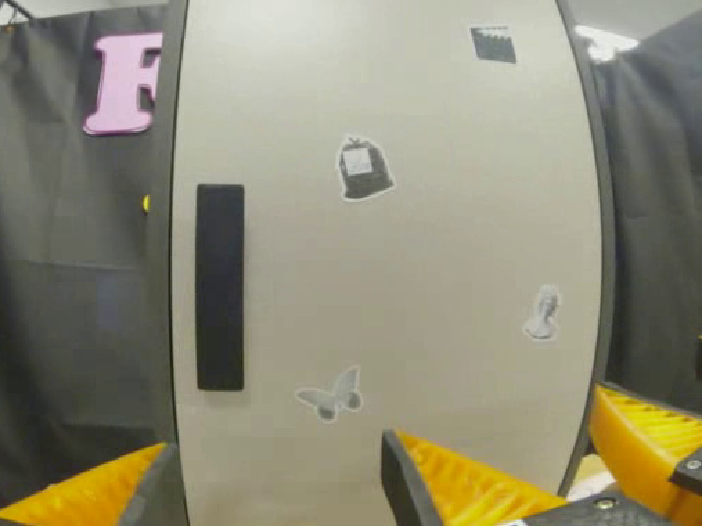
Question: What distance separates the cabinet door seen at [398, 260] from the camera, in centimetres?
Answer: Seen from the camera, the cabinet door seen at [398, 260] lies at a depth of 30.6 cm.

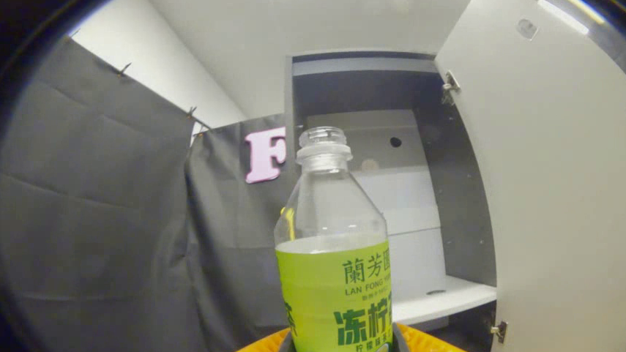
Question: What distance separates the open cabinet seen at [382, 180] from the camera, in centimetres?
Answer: Seen from the camera, the open cabinet seen at [382, 180] lies at a depth of 64.5 cm.

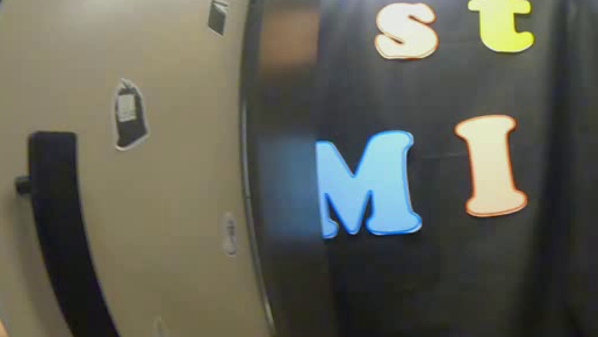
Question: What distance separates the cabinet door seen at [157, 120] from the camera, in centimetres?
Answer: Seen from the camera, the cabinet door seen at [157, 120] lies at a depth of 29.9 cm.

